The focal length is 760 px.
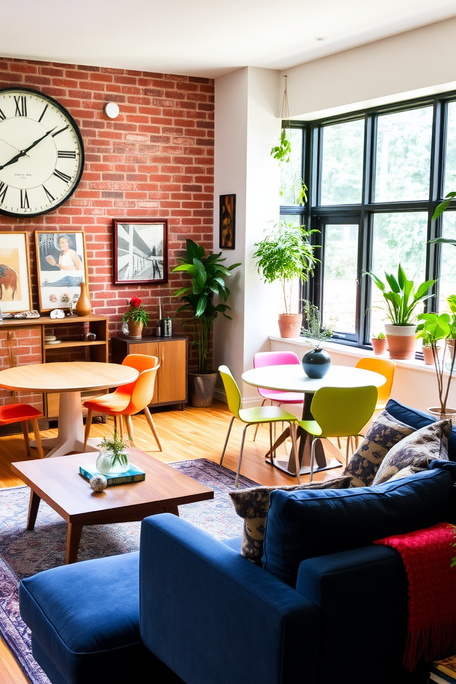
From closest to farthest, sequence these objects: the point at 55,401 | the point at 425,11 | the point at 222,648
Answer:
the point at 222,648
the point at 425,11
the point at 55,401

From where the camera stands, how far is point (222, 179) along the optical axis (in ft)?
23.6

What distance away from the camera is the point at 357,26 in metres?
5.30

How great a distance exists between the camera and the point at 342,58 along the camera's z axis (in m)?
6.11

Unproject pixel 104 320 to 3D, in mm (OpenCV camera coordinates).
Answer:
(-1080, -189, 6572)

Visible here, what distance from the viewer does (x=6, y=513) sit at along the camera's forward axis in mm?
4420

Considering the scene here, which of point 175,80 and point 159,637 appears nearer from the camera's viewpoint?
point 159,637

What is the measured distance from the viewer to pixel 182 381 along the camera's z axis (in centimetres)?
691

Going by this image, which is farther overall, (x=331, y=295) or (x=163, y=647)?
(x=331, y=295)

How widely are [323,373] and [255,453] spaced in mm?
1140

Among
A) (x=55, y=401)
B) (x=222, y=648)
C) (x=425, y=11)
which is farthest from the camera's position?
(x=55, y=401)

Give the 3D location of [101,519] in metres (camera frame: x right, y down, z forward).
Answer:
(-0.55, 0.78, 3.30)

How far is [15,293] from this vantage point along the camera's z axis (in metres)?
6.32

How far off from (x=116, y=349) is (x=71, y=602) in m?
4.45

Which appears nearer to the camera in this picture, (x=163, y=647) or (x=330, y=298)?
(x=163, y=647)

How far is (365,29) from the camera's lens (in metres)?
5.37

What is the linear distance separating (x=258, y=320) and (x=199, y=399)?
0.94 metres

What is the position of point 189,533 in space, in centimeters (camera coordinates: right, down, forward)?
(-12, 59, 235)

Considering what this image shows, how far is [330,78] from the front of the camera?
20.6 feet

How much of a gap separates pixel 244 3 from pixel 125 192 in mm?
2566

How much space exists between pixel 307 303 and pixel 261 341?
0.56 m

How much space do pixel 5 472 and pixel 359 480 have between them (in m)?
2.90

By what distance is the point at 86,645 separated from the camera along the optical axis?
226 centimetres
